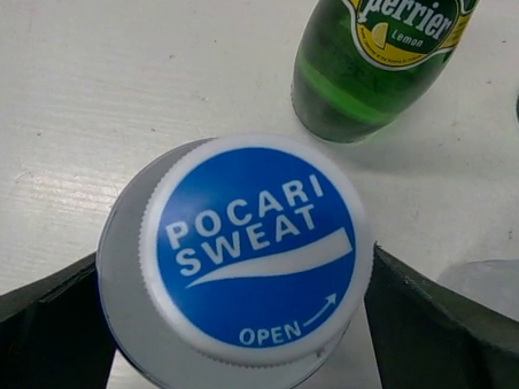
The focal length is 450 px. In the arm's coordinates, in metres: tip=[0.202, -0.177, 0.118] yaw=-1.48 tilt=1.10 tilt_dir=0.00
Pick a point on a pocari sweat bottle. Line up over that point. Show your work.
Pocari sweat bottle: pixel (249, 233)
Where the gripper would land: (246, 254)
Gap right in the picture ≈ -0.007 m
Gap up in the picture ≈ -0.001 m
Picture right, in the arm's axes = (cos(yaw), sin(yaw)) = (cos(-1.48), sin(-1.48)) = (0.091, -0.996)
Picture up, in the arm's axes = (-sin(yaw), cos(yaw)) = (0.996, 0.091)
Move = gap right * picture right + gap up * picture up = -0.007 * (0.091, -0.996) + (-0.001) * (0.996, 0.091) = (-0.002, 0.007) m
New position = tip + move = (0.202, -0.177) + (-0.002, 0.007) = (0.200, -0.170) m
Length of the move = sqrt((-0.002)^2 + 0.007^2) = 0.007 m
Lined up to begin with (within 0.02 m)? 0.007 < 0.02, so yes
